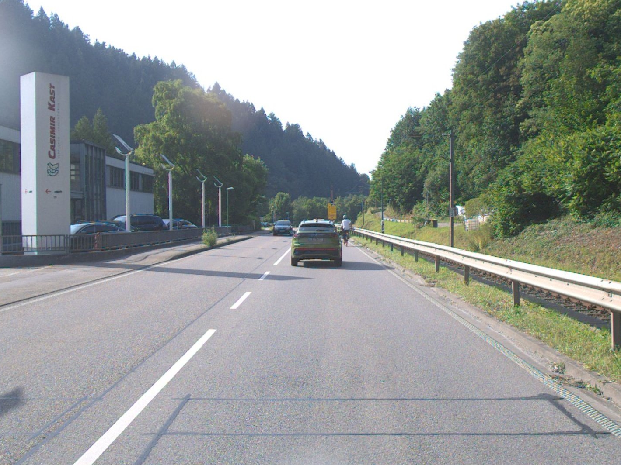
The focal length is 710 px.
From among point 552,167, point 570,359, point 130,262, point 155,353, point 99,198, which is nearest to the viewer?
point 570,359

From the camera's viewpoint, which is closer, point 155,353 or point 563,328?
point 155,353

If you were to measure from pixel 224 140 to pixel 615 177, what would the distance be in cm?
5150

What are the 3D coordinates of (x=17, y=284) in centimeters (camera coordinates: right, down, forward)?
(-673, 115, 1651)

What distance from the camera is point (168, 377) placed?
6.95 m

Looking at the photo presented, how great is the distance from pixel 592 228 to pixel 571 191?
240 centimetres

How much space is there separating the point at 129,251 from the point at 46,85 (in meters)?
6.98

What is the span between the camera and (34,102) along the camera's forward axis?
2401 centimetres

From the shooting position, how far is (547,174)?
126 feet

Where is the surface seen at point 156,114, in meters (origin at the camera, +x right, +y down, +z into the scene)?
(-16.34, -12.02, 75.79)

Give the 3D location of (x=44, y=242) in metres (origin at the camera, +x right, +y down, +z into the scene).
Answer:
(-9.00, 0.33, 24.27)

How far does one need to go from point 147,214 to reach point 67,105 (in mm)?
42672

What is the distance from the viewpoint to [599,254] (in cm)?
2897

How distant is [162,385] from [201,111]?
69.9 metres

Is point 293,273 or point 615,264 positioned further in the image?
point 615,264

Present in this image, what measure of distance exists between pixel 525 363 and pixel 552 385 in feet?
3.55

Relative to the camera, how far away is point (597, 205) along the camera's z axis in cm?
3531

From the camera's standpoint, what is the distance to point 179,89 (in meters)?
76.0

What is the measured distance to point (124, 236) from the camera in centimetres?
2793

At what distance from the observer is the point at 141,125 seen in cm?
7821

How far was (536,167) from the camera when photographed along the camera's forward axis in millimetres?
39661

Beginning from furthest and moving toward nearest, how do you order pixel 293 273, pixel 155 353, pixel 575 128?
pixel 575 128
pixel 293 273
pixel 155 353

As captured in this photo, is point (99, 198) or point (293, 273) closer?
point (293, 273)
